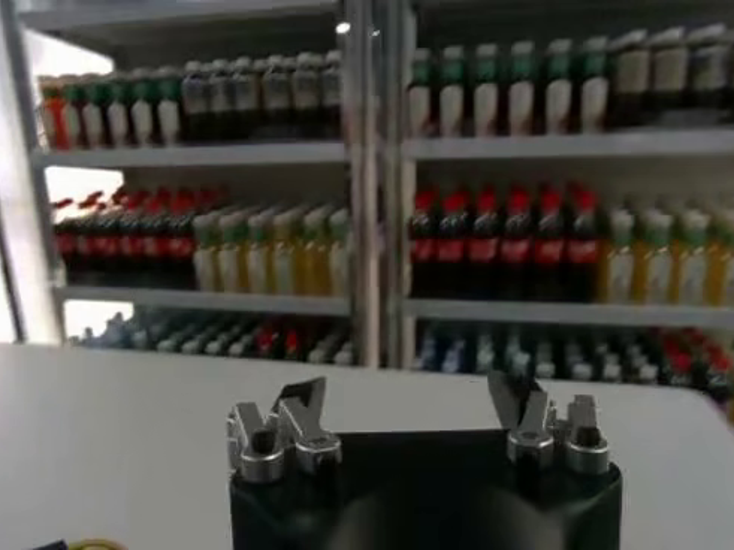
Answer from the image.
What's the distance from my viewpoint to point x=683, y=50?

37.0 in

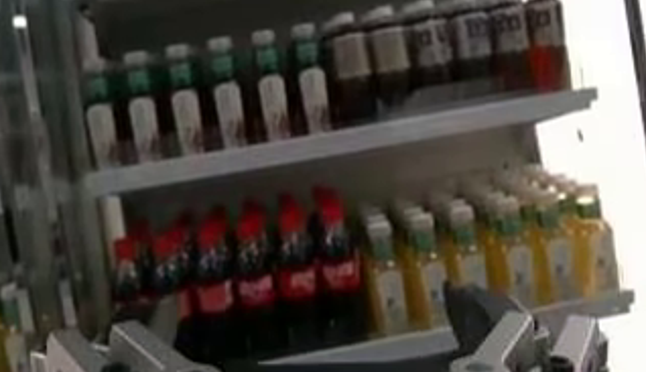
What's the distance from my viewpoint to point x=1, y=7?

38.7 in

